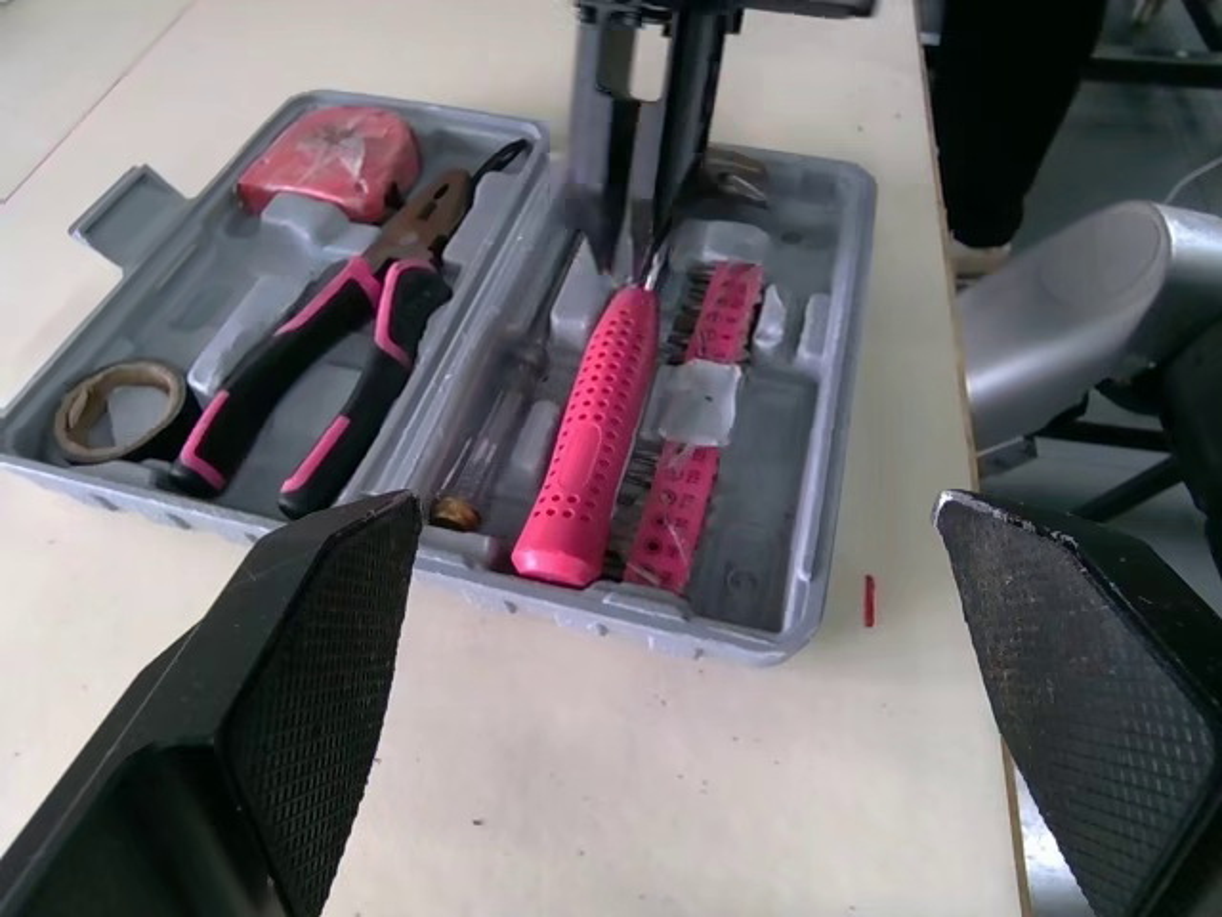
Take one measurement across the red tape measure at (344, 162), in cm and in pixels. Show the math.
Real size ~ 6.2 cm
Endpoints: (261, 154), (419, 170)
Apparent size = sqrt((419 - 261)**2 + (170 - 154)**2) = 159 px
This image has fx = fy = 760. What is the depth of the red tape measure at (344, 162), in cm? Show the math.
Distance = focal length * real size / apparent size = 760 * 6.2 / 159 = 29.6 cm
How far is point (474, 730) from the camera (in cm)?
19.5
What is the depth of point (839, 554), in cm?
22.1
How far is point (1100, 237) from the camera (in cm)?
37.9
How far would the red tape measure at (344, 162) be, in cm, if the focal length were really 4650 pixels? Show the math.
Distance = focal length * real size / apparent size = 4650 * 6.2 / 159 = 181.3 cm
